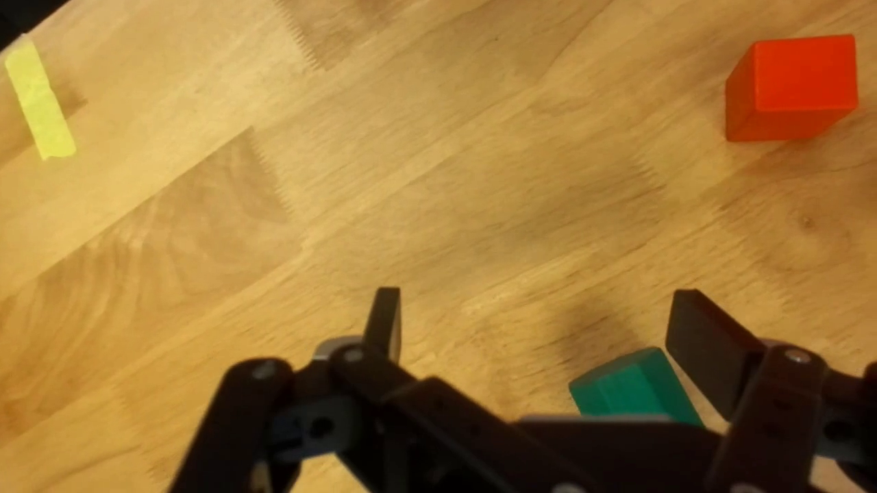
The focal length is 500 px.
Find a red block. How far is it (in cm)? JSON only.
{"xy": [795, 85], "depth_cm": 18.0}
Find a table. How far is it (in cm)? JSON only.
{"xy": [412, 192], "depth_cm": 24.4}
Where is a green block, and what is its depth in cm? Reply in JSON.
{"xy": [637, 391], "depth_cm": 17.5}
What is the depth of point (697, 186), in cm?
21.4
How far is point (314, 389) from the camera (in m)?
0.11
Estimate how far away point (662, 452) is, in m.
0.09
